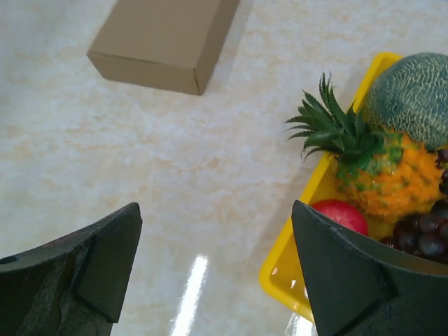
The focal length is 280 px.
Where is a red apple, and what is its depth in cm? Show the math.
Location: (339, 213)
Edges: (320, 201), (366, 225)
Apparent size = √((366 − 320)² + (225 − 201)²) = 52 px
True size ≈ 5.5 cm
Depth = focal length × true size ÷ apparent size = 280 × 5.5 ÷ 52 = 29.6 cm
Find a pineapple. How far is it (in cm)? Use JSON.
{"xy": [364, 169], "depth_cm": 29.1}
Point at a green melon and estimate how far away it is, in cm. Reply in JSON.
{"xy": [413, 98], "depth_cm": 30.6}
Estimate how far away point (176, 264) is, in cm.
36.2
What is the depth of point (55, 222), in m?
0.396
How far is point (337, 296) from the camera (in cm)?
9.3
